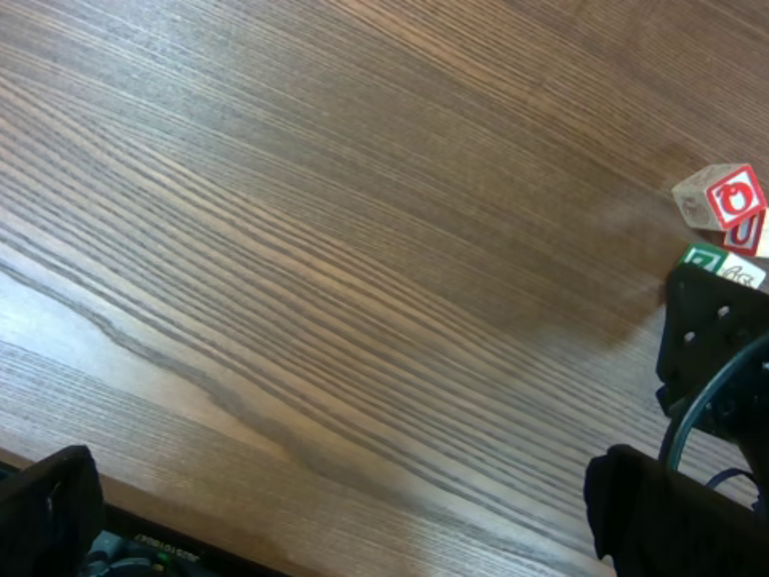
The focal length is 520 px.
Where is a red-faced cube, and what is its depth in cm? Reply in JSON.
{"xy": [720, 197], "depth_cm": 30.1}
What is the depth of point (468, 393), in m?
0.351
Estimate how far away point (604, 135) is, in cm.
32.0
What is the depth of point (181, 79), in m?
0.303
